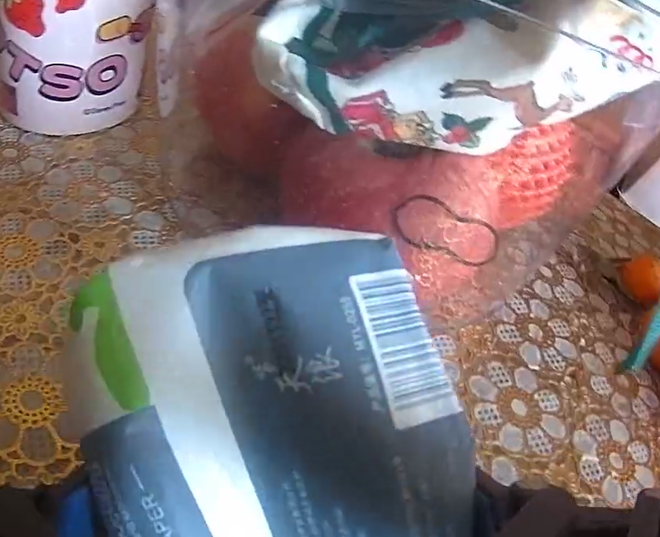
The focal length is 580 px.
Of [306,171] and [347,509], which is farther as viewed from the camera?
[306,171]

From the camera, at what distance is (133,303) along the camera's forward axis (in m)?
0.093

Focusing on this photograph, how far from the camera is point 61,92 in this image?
0.785ft

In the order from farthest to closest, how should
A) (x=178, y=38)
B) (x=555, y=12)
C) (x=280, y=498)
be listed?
(x=178, y=38) → (x=555, y=12) → (x=280, y=498)

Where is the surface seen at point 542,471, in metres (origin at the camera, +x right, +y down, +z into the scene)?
(0.079, 0.072, 0.195)

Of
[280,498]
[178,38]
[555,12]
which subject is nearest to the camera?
[280,498]

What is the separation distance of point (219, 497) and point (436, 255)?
0.124m

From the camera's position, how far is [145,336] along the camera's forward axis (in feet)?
0.300

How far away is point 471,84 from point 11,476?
0.177m

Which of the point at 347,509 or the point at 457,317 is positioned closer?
the point at 347,509

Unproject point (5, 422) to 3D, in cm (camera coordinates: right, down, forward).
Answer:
(-9.7, 4.5, 15.2)

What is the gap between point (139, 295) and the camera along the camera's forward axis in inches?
3.67

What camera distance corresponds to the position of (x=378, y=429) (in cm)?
9.4

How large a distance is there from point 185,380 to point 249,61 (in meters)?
0.136

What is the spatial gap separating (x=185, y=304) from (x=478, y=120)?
120 millimetres

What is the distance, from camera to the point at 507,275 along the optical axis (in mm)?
227

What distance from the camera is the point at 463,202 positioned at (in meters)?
0.192

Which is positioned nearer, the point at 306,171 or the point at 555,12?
the point at 555,12

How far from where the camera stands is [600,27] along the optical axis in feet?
0.512

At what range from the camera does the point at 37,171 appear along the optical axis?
234 millimetres

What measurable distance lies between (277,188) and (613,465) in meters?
0.171

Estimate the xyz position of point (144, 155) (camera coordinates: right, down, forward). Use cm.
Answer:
(-8.5, -5.4, 26.1)
